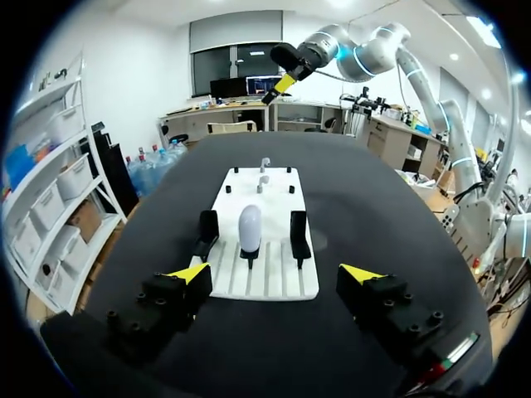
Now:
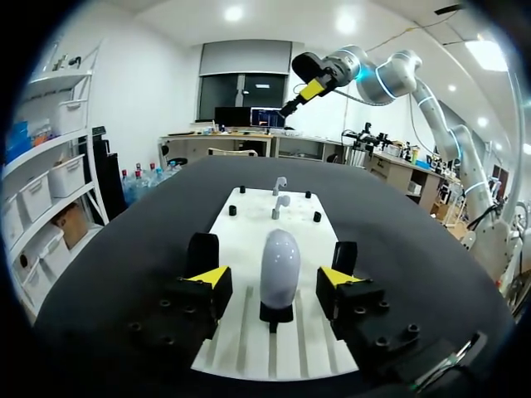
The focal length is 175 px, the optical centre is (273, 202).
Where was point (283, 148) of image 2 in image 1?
[282, 113]
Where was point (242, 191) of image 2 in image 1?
[236, 171]
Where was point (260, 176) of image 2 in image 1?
[252, 154]
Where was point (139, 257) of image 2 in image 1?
[165, 233]
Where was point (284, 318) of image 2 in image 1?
[253, 258]
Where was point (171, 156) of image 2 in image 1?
[171, 134]
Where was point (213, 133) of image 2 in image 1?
[211, 107]
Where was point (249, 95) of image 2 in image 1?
[244, 63]
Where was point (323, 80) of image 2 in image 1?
[295, 73]
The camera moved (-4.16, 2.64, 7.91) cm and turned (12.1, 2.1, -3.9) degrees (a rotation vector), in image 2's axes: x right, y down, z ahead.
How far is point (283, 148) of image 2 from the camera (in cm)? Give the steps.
Same point in image 1: (282, 113)
Lens distortion: too large to triangulate
Depth ~ 261.1 cm
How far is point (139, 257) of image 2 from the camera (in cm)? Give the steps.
Same point in image 1: (165, 233)
Lens distortion: too large to triangulate
Depth ~ 14.9 cm
